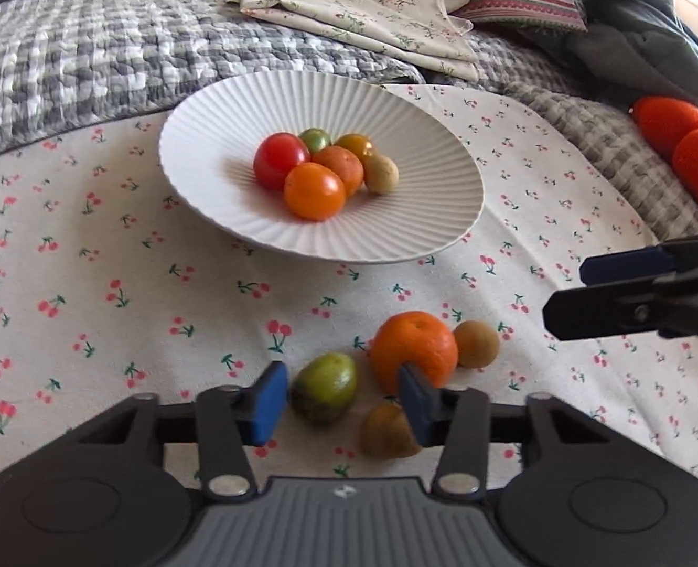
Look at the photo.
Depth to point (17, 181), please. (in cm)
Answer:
20.8 centimeters.
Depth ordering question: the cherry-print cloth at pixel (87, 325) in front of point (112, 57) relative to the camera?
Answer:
Yes.
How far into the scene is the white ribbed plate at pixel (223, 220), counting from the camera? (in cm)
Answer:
18.0 centimeters.
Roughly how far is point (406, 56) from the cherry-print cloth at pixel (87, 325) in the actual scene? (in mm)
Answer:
420 millimeters.
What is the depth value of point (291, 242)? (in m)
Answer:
0.185 meters.
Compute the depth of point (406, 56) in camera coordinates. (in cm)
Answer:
39.9 centimeters.
